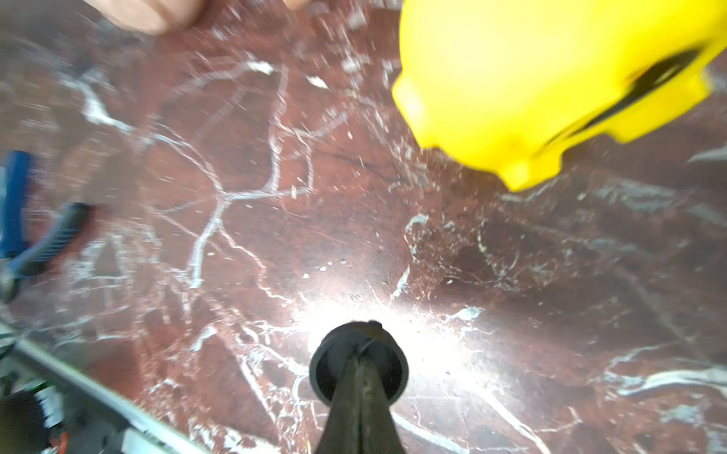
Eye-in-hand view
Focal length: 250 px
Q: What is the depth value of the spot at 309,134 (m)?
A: 0.196
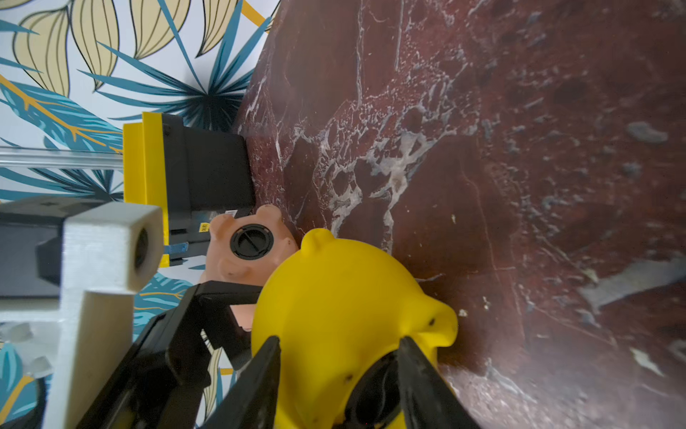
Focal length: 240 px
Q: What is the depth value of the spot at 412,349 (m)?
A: 0.084
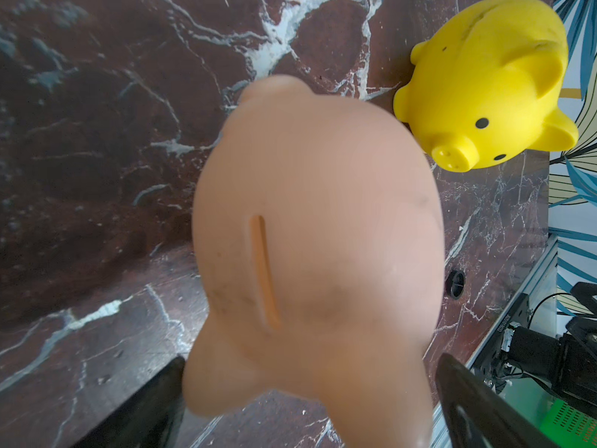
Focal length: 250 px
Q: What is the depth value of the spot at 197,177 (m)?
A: 0.143
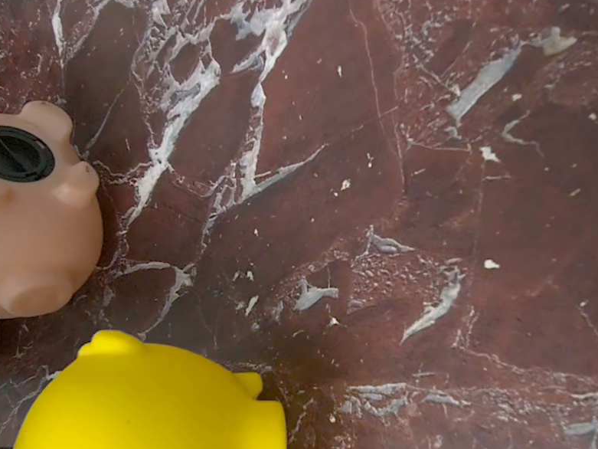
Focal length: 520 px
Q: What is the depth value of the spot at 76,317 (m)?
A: 0.364
